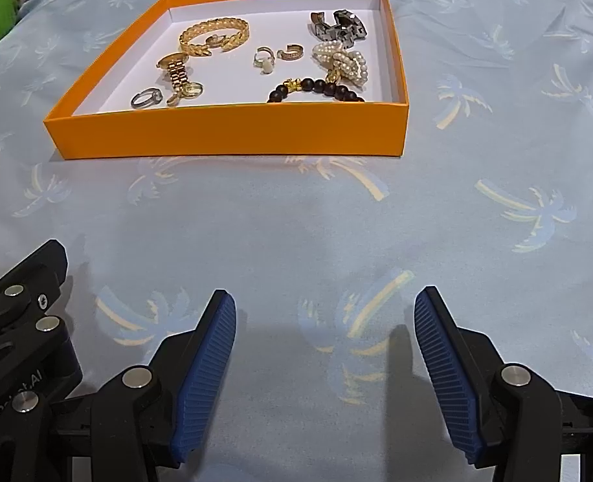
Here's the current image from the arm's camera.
Q1. Estimate the camera's range to the surface at (552, 417).
1. 21 millimetres
2. 61 millimetres
3. 36 millimetres
A1. 2.

Q2. Estimate the camera's range to the surface at (451, 229).
1. 92 millimetres
2. 283 millimetres
3. 498 millimetres
4. 161 millimetres
A2. 4.

Q3. Estimate the camera's range to the surface at (509, 132).
1. 575 millimetres
2. 196 millimetres
3. 336 millimetres
A3. 2.

Q4. Estimate the camera's range to the surface at (259, 121).
1. 96 millimetres
2. 184 millimetres
A4. 2.

Q5. Estimate the camera's range to the surface at (4, 294).
1. 205 millimetres
2. 44 millimetres
3. 439 millimetres
4. 95 millimetres
A5. 4.

Q6. Estimate the camera's range to the surface at (43, 127).
1. 138 millimetres
2. 251 millimetres
A6. 2.

Q7. How far does the camera sit from the surface at (492, 232)?
1. 157 millimetres
2. 277 millimetres
3. 488 millimetres
4. 89 millimetres
A7. 1.

